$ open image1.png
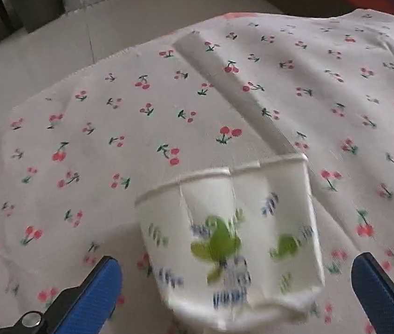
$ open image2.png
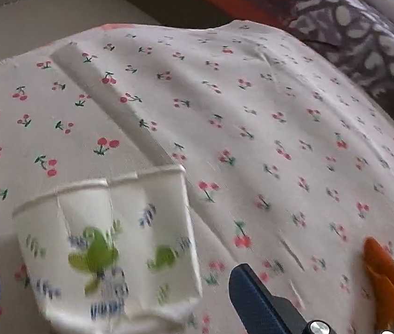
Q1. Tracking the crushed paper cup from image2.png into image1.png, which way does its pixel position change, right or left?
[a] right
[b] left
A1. a

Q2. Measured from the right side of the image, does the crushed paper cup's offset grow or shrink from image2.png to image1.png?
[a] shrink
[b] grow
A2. a

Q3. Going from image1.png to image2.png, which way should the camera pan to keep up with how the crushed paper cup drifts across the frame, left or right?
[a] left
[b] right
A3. a

